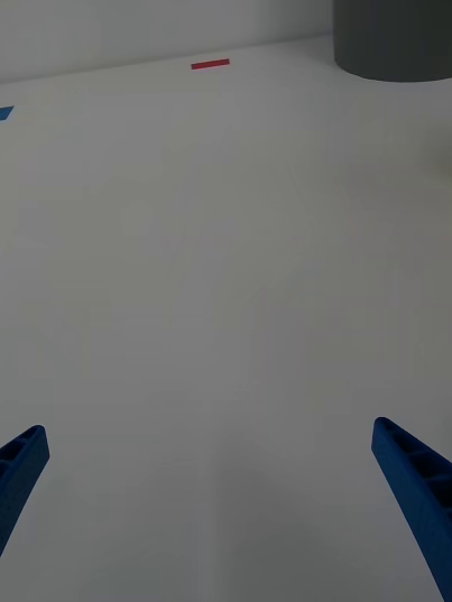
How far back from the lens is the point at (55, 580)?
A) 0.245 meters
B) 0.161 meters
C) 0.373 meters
B

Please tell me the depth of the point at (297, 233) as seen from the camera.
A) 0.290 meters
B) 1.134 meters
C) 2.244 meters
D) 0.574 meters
A

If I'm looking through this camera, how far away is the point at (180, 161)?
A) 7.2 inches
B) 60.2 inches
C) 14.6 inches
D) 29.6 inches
C

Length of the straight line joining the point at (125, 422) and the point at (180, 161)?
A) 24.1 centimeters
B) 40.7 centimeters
A

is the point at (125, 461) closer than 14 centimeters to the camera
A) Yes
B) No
B

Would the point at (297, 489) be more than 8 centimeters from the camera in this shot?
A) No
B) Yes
B

